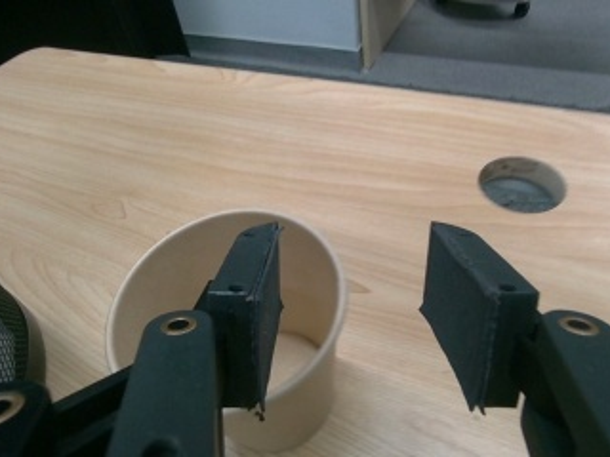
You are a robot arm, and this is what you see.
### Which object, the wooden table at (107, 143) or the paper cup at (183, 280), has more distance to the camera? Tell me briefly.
I think the wooden table.

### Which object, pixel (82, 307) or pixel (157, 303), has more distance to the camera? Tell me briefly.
I think pixel (82, 307).

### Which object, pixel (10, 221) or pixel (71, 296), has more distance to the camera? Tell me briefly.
I think pixel (10, 221).

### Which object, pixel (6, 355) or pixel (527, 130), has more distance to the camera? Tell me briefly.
I think pixel (527, 130).

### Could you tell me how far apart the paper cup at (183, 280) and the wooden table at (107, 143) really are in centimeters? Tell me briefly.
Approximately 24.3 cm.

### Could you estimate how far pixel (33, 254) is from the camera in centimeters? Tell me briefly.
Roughly 27.6 cm.

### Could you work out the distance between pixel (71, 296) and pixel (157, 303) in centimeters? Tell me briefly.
My estimate is 13.0 cm.

